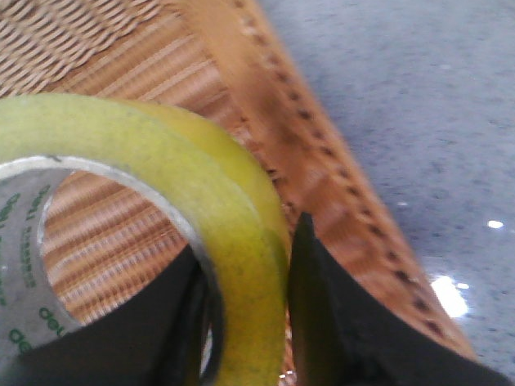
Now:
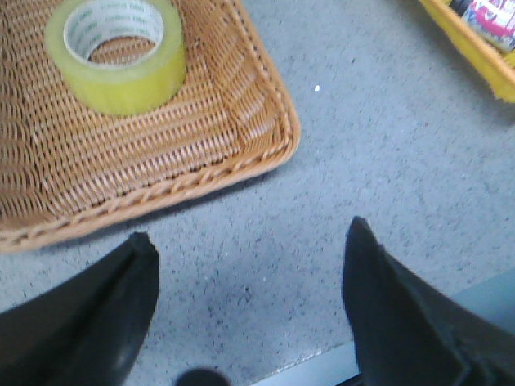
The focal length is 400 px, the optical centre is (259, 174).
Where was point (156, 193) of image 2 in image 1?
out of view
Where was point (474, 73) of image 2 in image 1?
out of view
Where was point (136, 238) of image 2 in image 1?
on the gripper
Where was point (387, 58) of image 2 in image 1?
out of view
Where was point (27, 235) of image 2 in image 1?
out of view
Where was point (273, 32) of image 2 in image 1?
[398, 120]
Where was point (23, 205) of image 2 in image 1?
out of view
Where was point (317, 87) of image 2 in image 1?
[495, 226]
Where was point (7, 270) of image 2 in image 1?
out of view
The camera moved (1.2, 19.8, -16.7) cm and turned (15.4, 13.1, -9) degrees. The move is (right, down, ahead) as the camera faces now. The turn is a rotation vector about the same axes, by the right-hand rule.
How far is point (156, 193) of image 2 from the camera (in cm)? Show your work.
In image 1: out of view, so can't triangulate
Depth ≈ 27.9 cm
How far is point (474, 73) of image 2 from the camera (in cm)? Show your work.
In image 1: out of view, so can't triangulate
Depth ≈ 42.2 cm
